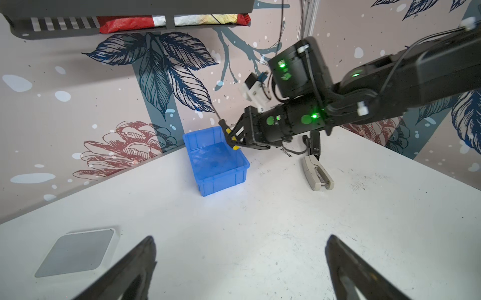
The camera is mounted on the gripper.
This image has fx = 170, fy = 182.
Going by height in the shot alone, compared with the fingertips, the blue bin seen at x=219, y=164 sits higher.
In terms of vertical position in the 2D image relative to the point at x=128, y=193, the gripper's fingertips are further down.
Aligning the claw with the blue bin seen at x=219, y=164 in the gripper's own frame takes 58 mm to the left and 176 mm down.
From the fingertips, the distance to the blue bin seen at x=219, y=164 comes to 402 mm.
